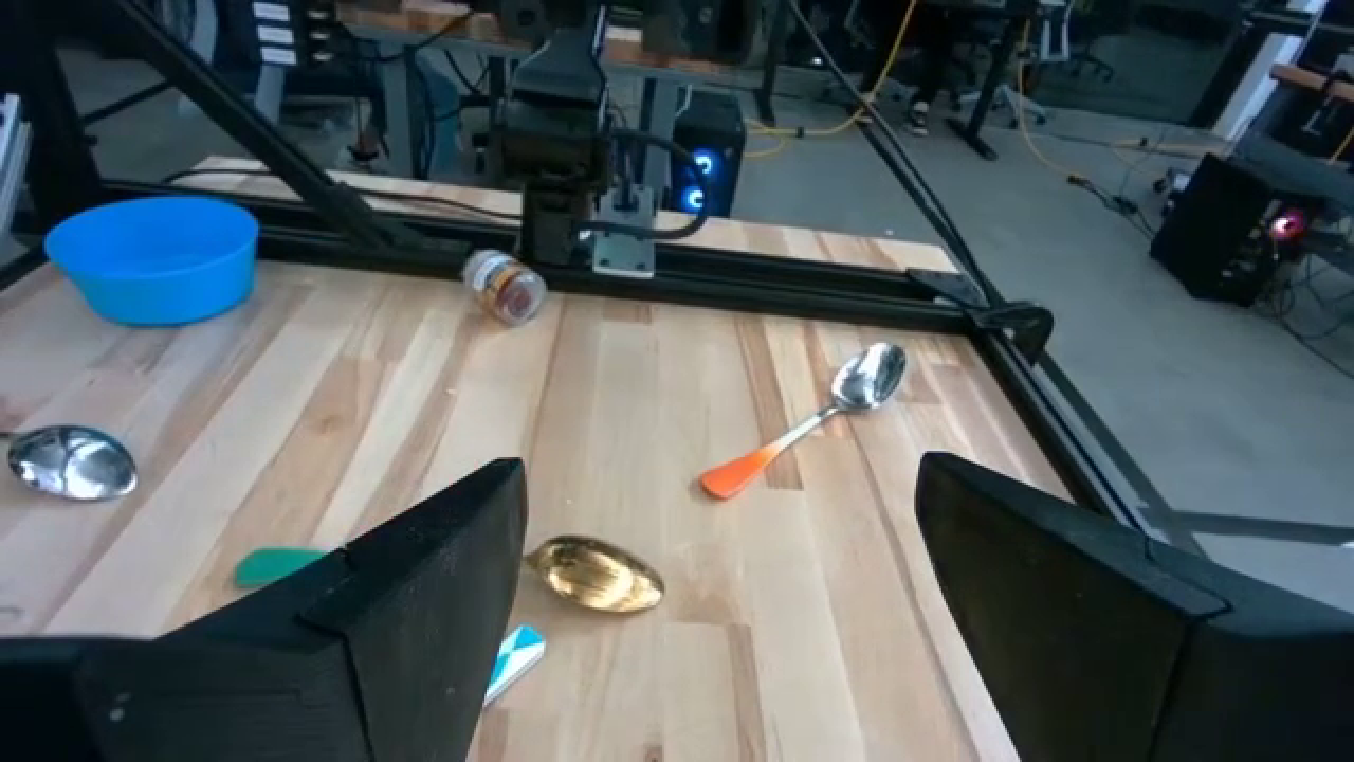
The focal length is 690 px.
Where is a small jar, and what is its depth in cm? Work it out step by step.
Location: (504, 286)
Opposite edges: (465, 262), (537, 311)
Apparent size = √((537 − 465)² + (311 − 262)²) = 87 px
Actual size ≈ 6.5 cm
Distance = focal length × actual size ÷ apparent size = 690 × 6.5 ÷ 87 = 51.6 cm
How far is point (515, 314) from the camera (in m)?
0.512
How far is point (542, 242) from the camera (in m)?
0.542
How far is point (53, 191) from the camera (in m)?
0.500
